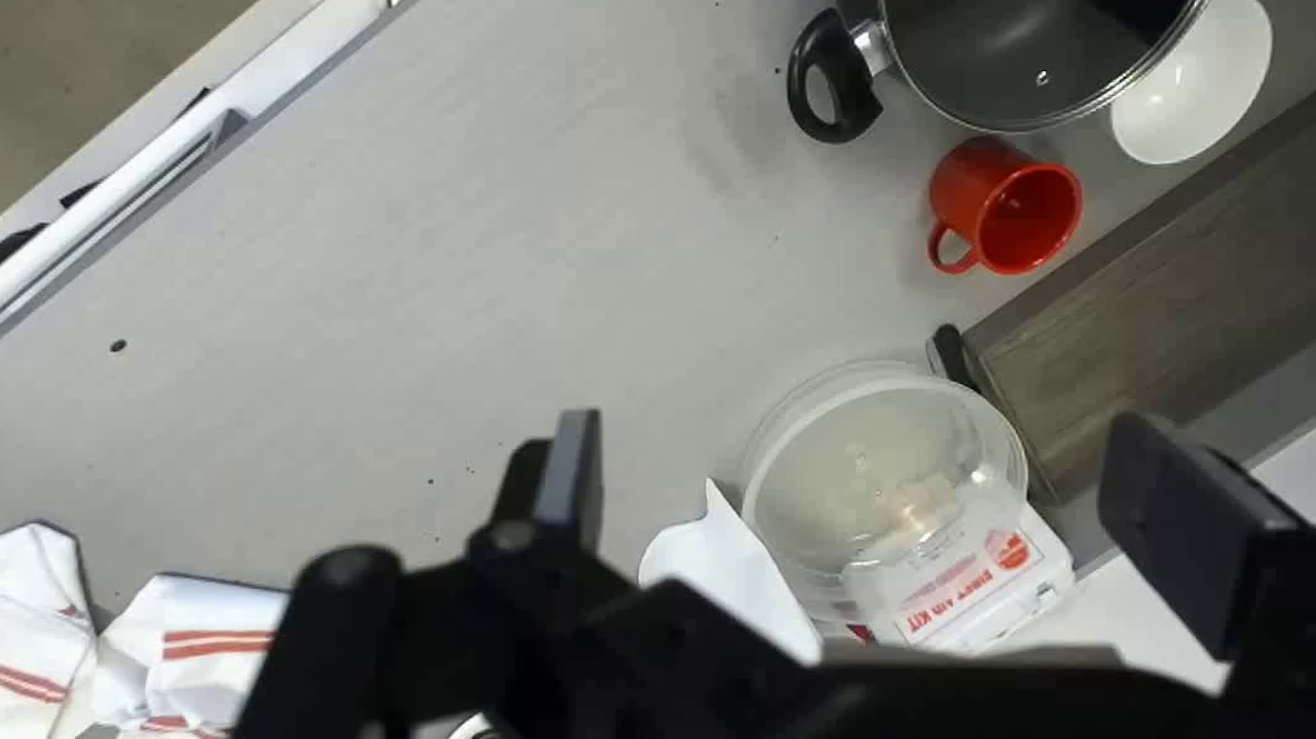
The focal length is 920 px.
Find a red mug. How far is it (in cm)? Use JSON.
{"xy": [1006, 196], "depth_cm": 76.3}
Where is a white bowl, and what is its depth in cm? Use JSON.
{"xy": [1184, 105], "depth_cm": 74.7}
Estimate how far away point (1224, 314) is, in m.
0.890
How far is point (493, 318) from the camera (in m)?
0.710
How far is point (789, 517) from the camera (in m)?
0.861
